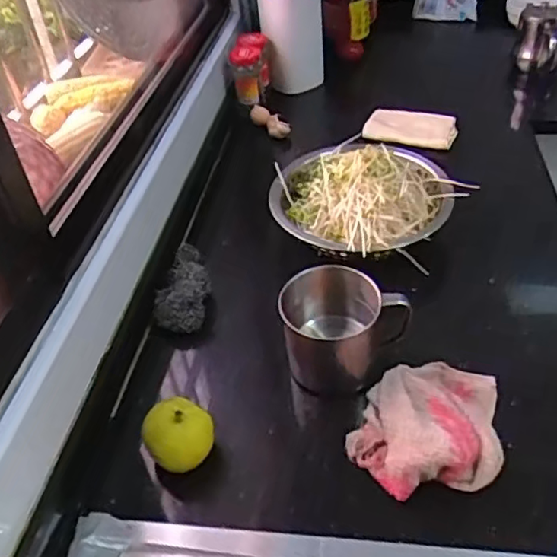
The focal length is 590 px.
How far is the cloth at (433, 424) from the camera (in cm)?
62.7
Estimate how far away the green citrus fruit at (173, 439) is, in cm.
62.9
